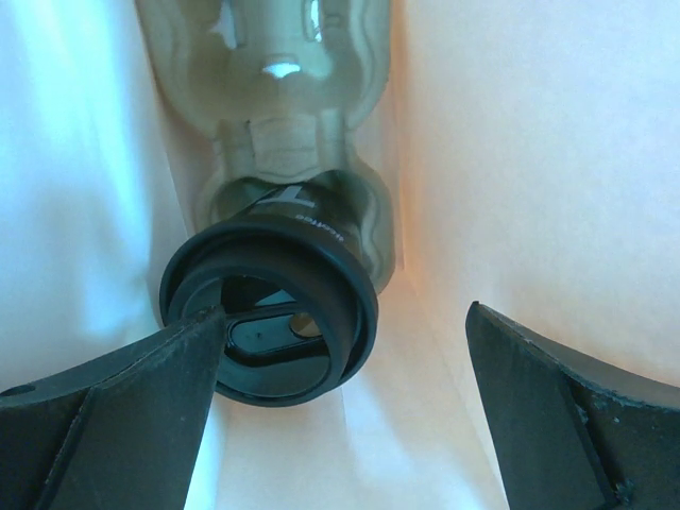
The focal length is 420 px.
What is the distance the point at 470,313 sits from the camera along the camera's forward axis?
0.146m

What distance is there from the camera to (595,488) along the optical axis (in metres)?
0.073

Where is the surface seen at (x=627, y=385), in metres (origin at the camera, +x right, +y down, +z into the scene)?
(0.051, 0.023, 0.076)

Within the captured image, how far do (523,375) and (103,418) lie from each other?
91 millimetres

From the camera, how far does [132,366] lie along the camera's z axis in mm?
88

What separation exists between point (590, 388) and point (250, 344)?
0.386 feet

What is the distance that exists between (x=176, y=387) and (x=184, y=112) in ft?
0.470

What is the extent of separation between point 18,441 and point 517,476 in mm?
105

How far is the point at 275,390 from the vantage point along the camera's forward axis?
0.533ft

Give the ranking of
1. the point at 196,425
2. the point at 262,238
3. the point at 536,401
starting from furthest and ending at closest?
the point at 262,238, the point at 196,425, the point at 536,401

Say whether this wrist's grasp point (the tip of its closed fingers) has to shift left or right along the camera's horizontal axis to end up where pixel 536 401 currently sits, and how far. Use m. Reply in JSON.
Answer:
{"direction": "right", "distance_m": 0.044}

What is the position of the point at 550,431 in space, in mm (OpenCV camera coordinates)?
(43, 36, 88)

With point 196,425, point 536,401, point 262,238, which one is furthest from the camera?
point 262,238

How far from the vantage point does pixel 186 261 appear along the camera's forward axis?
0.158 meters

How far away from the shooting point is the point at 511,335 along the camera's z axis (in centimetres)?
11.0

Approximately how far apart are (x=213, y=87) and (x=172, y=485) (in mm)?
170

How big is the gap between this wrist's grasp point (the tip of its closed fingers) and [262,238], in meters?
0.040

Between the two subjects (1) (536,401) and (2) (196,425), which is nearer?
(1) (536,401)

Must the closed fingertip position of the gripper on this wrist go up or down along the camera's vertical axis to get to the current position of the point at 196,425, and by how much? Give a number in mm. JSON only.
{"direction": "down", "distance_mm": 30}

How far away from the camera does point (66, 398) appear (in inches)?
2.63

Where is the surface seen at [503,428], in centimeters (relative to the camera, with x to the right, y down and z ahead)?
(4.3, 4.6, 11.4)

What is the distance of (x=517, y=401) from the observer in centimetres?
10.4

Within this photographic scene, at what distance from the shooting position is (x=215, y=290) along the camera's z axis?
151 millimetres

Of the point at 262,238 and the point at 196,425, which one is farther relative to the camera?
the point at 262,238

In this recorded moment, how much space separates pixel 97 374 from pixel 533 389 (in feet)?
0.309
